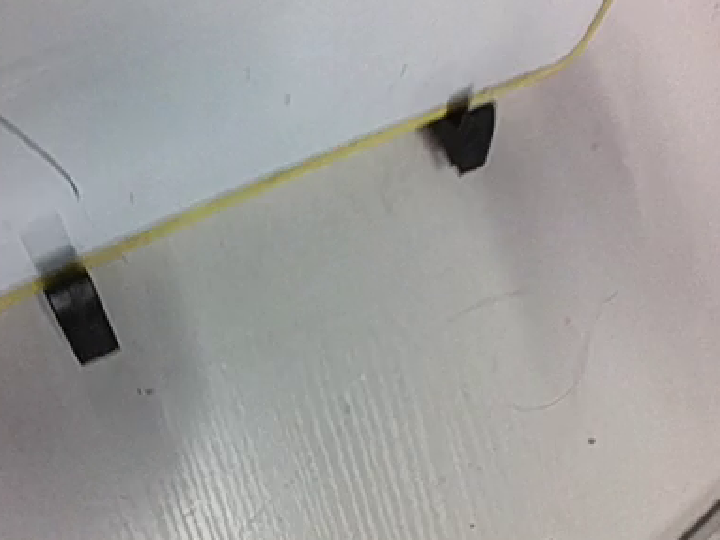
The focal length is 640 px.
1. If you stretched a string from the surface at (380, 307) straight to the surface at (207, 177), how long would it be (inches)? Round it. Format: JSON
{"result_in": 3}
2. What's the distance to the surface at (4, 373) from the camera position (inches)? Round it. Format: JSON
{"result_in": 7}
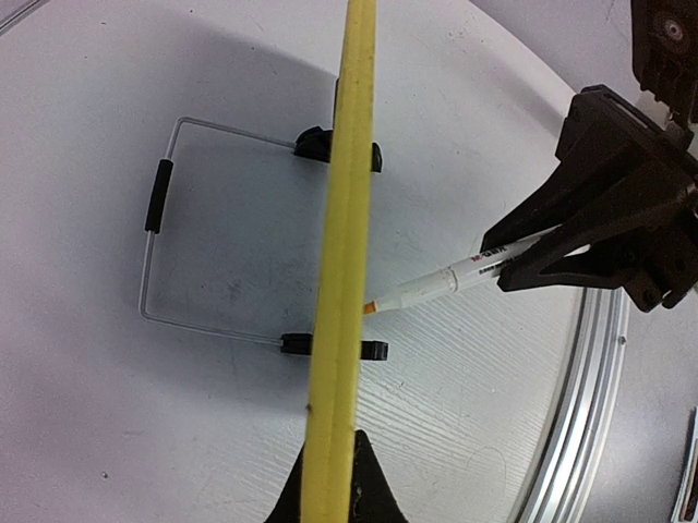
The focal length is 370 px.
3. If you stretched a string from the surface at (429, 97) straight to the surface at (28, 323), how long would it be (inches)? Round it. Format: JSON
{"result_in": 17}
4. What's the distance to the surface at (175, 391) from the camera position (inches)? Round it. Format: JSON
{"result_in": 8}
